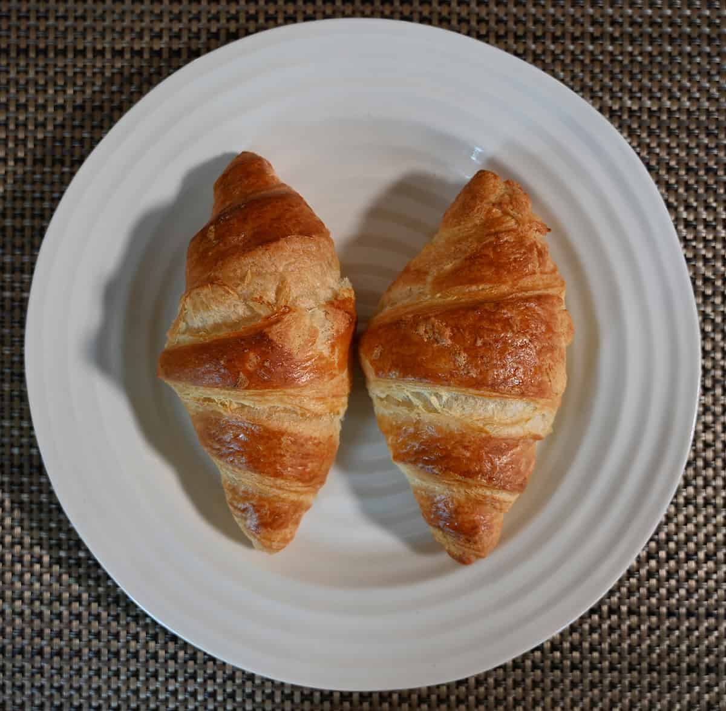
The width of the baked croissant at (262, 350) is six centimetres.
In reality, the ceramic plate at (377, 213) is twenty-three centimetres wide.
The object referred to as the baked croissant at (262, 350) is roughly thirteen centimetres long.
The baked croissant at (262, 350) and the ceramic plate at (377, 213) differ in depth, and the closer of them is the baked croissant.
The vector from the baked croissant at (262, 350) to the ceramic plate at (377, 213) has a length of seven centimetres.
